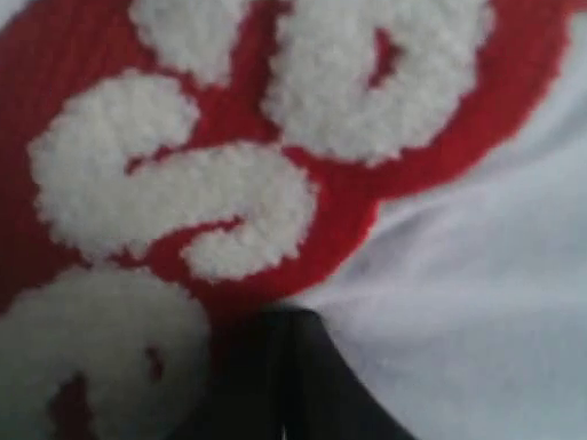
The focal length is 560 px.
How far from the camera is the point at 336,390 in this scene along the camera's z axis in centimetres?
8.6

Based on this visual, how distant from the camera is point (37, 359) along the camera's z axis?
4.22 inches

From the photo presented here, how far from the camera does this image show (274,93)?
94 millimetres

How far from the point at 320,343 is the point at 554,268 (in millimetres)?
57

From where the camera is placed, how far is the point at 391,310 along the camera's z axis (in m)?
0.122

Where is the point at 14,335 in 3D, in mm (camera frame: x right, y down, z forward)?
(-51, 21, 104)

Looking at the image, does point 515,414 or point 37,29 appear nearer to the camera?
point 37,29

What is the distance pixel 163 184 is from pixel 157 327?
0.029 meters

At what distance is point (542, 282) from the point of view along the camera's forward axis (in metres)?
0.125

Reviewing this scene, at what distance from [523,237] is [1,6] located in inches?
4.12

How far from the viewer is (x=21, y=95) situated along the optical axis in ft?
0.289

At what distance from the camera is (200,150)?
0.320ft

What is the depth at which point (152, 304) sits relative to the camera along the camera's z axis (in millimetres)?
107

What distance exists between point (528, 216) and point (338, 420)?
2.51 inches

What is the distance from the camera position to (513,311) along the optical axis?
0.127 meters

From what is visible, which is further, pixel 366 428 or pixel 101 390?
pixel 101 390

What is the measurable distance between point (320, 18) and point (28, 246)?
0.063 m

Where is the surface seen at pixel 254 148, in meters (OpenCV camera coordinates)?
(-0.007, -0.013, 0.099)

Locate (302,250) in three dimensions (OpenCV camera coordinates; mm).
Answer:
(2, 6, 108)

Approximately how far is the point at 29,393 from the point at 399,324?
76 millimetres

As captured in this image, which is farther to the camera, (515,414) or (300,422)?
(515,414)
